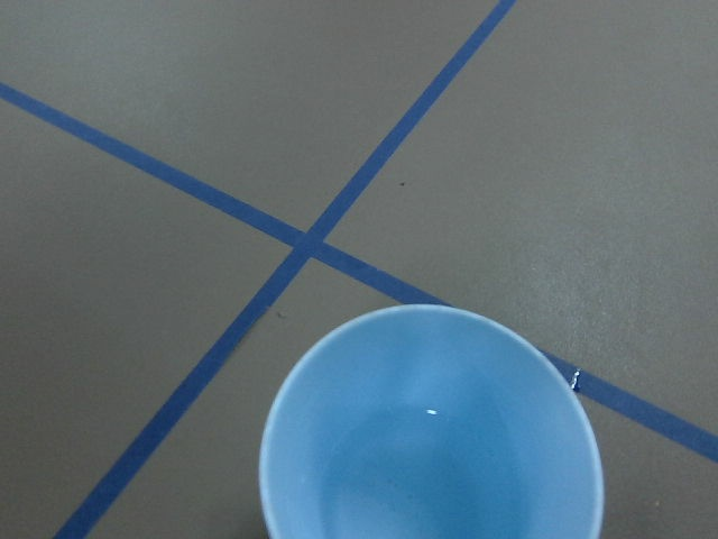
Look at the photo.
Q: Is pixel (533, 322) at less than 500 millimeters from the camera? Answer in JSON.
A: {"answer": true}
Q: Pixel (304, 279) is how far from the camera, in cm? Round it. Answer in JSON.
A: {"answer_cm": 24}
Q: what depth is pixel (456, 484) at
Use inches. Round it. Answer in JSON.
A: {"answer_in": 7}
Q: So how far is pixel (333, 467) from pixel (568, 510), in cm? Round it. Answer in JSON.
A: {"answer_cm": 9}
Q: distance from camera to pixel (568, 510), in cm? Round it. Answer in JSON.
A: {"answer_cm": 12}
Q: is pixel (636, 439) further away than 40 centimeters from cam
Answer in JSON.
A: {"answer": false}
